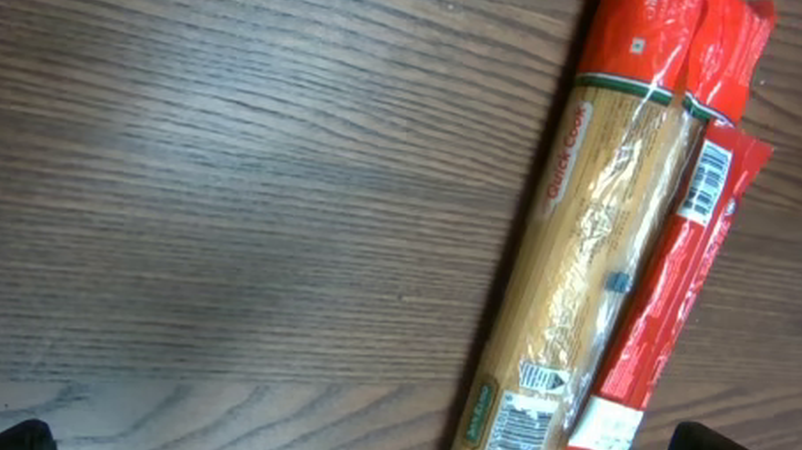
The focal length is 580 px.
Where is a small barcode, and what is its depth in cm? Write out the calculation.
Position in the image: (709, 179)
Edges: (693, 219), (720, 146)
Apparent size = sqrt((720 - 693)^2 + (219 - 146)^2) = 78 px
Real size: about 3.2 cm
Distance from the camera = focal length * real size / apparent size = 580 * 3.2 / 78 = 23.8 cm
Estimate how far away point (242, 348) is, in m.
0.223
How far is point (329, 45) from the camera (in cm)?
20.8
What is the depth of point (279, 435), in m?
0.237
